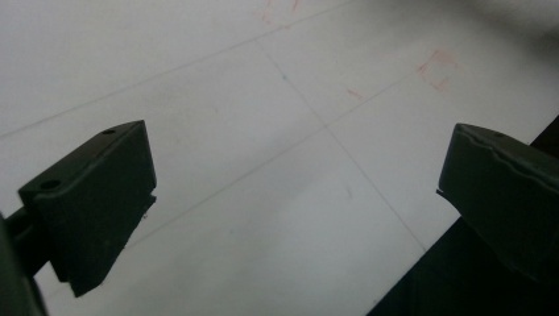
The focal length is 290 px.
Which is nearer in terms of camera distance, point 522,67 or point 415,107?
point 415,107

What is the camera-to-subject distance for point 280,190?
18.4 cm

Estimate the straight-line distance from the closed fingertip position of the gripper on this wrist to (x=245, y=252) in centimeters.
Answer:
8.5

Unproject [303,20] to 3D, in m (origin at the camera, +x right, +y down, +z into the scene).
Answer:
(0.021, -0.121, 0.249)

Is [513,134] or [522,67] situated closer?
[513,134]

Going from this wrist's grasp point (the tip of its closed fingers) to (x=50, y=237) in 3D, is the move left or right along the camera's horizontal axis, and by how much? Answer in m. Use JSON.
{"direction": "left", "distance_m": 0.049}

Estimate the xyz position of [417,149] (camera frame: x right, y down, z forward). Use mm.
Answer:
(106, -7, 221)

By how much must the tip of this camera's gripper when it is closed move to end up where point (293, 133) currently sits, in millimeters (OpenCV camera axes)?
(5, -13, 95)

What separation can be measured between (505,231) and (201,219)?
0.141 metres

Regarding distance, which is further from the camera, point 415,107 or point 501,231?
point 415,107

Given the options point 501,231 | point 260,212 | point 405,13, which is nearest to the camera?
point 501,231

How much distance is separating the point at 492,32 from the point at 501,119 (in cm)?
11.2

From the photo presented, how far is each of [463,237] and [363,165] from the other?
3.35 inches

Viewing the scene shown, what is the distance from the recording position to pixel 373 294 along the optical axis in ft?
0.560

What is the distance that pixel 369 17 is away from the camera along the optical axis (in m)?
0.269

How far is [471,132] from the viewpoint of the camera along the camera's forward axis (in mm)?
79

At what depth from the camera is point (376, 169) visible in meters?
0.206

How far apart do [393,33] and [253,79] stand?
14.9 centimetres

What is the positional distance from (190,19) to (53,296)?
0.200m

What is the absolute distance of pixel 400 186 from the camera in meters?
0.204

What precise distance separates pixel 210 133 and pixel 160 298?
9.9 cm

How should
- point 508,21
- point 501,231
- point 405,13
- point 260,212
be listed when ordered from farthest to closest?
point 508,21
point 405,13
point 260,212
point 501,231

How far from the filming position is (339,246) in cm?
17.8

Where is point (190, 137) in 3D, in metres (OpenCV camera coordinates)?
(-0.058, -0.013, 0.185)

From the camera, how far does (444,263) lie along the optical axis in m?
0.186

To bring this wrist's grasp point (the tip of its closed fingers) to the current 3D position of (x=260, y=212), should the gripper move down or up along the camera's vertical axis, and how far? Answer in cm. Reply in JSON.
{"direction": "down", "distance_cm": 3.8}

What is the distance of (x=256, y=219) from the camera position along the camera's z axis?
173 millimetres
